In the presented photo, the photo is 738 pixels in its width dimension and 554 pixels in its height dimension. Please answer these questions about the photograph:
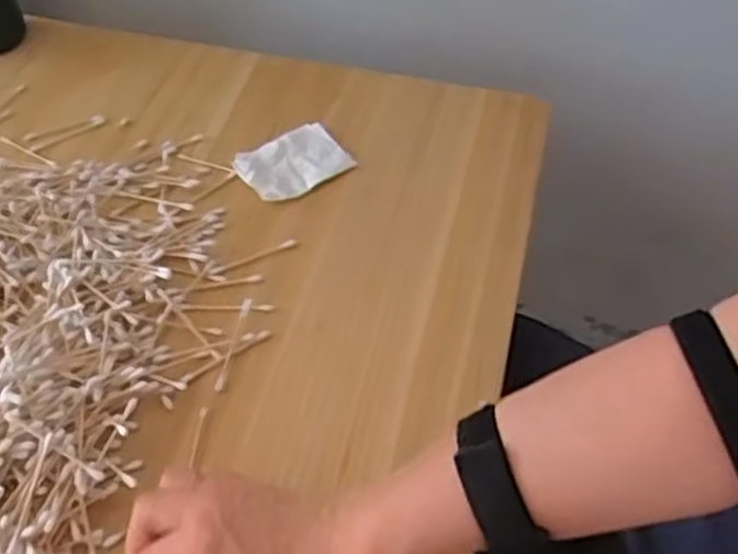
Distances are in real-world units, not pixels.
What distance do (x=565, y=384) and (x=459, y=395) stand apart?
0.17 m

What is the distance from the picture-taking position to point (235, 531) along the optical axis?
1.281ft

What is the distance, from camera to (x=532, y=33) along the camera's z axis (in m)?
0.70

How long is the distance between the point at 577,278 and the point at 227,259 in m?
0.54

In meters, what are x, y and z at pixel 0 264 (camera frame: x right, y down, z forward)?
(-0.273, -0.008, 0.552)

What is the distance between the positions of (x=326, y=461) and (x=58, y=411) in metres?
0.17

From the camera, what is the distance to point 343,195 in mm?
608

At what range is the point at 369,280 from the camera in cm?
57.9

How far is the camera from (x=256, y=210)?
0.60 m

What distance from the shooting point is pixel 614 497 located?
14.41 inches

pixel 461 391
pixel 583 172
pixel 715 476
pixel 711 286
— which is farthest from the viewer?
pixel 711 286

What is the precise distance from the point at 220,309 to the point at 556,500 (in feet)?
0.90

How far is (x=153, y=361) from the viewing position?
0.52m

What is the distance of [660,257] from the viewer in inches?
36.16

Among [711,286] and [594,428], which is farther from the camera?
[711,286]

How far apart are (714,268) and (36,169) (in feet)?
2.33

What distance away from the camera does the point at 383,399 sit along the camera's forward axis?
534 millimetres

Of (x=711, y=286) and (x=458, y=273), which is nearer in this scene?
(x=458, y=273)

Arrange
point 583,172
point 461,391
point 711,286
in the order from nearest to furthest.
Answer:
point 461,391 → point 583,172 → point 711,286

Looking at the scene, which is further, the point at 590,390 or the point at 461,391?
the point at 461,391

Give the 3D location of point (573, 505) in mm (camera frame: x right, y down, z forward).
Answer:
(88, 99, 370)

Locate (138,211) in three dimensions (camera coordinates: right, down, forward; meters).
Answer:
(-0.182, -0.051, 0.600)

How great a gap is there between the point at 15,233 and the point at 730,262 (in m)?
0.73
